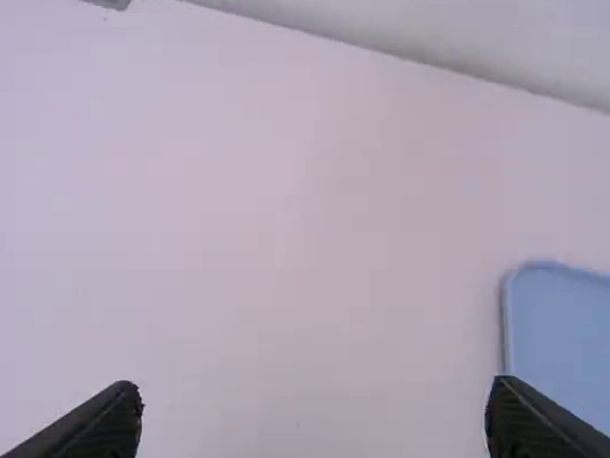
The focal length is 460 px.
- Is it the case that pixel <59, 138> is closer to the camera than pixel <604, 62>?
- yes
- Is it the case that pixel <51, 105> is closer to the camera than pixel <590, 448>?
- no
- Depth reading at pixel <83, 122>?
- about 13.1in
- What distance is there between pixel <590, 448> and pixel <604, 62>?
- about 18.2in
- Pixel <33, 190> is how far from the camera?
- about 11.9in
